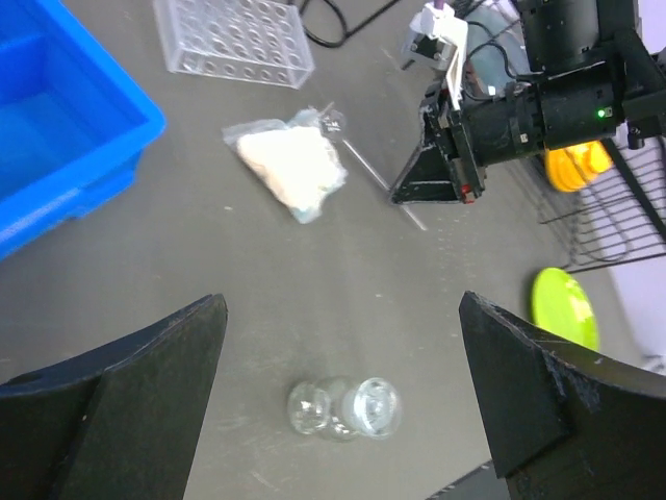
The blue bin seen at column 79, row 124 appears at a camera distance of 28.6 centimetres.
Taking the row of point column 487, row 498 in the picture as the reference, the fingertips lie above it.
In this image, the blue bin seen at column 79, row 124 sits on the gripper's left.
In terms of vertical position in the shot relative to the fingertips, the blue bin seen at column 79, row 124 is further up.
